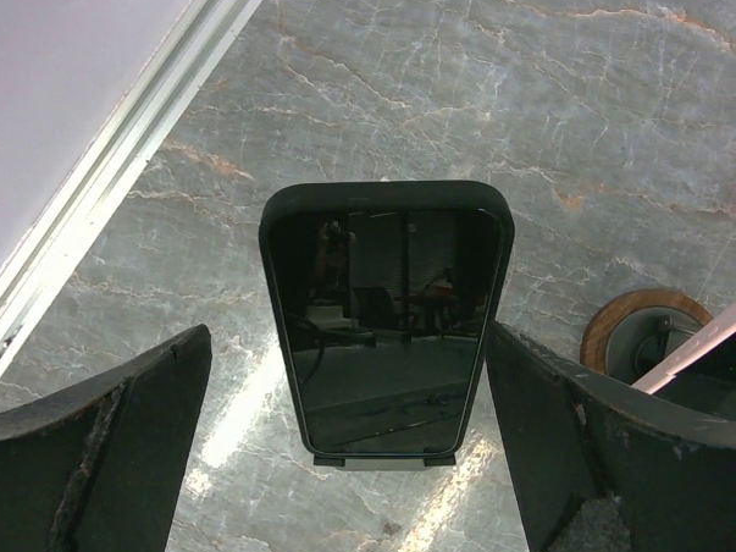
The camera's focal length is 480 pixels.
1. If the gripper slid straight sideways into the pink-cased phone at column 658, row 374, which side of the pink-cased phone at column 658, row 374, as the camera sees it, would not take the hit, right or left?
right
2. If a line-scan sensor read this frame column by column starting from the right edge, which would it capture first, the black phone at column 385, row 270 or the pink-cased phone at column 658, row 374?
the pink-cased phone
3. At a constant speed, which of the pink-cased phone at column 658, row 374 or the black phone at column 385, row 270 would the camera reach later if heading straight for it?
the pink-cased phone
